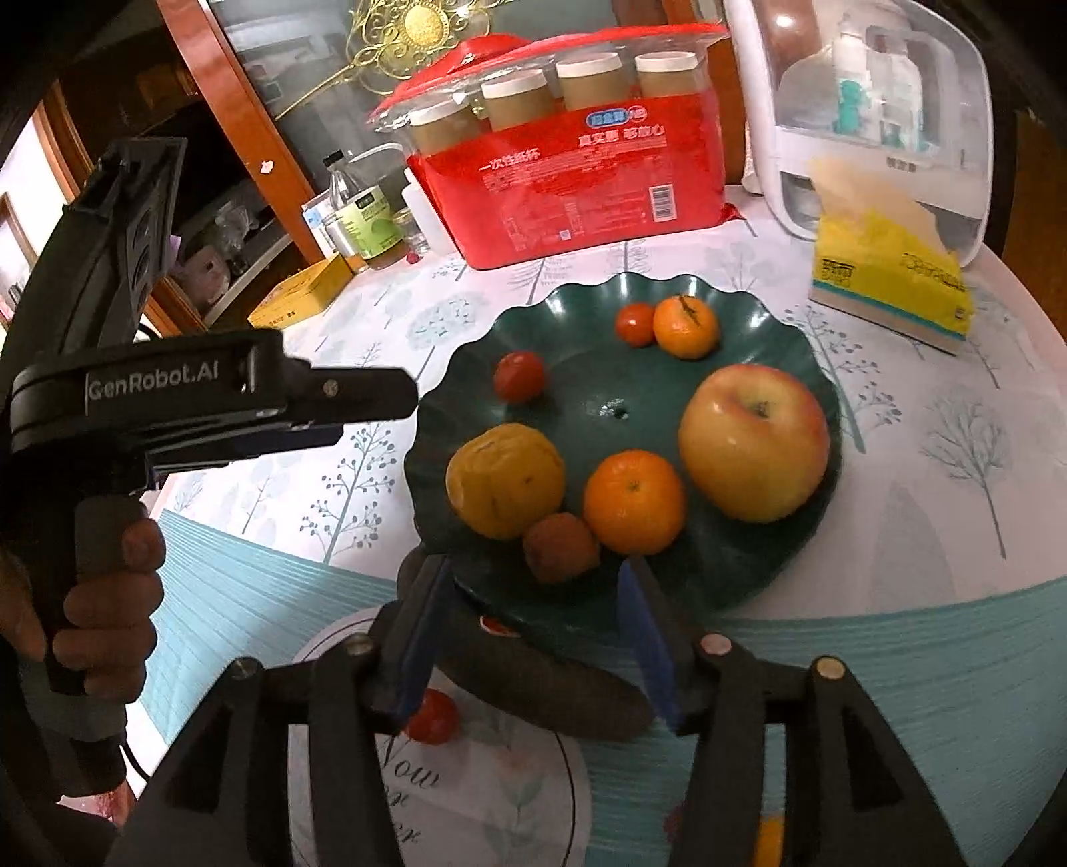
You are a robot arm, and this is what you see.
1. Judging from the image, how far is the red tomato at pixel (519, 376) from the apple at pixel (753, 439), in inches?
It's about 5.7 inches.
2. I need the actual distance from the brown wrinkled fruit at pixel (560, 546) to the cherry tomato at pixel (432, 715), not the on-screen one. Give it in inches.
~3.7 inches
3. Okay, the brown wrinkled fruit versus the red tomato at pixel (519, 376): which one's closer to the camera?
The brown wrinkled fruit is closer to the camera.
4. depth of the dark green scalloped plate
Give it in inches.
Around 10.9 inches.
5. What's the z-distance of the apple from the camera, in inches?
It's roughly 5.2 inches from the lens.
6. narrower than 2 inches, the red tomato at pixel (519, 376)?
yep
7. What is the direct line distance between the mandarin at pixel (634, 501) and the dark green scalloped plate at pixel (587, 313), in inches?
About 6.6 inches apart.
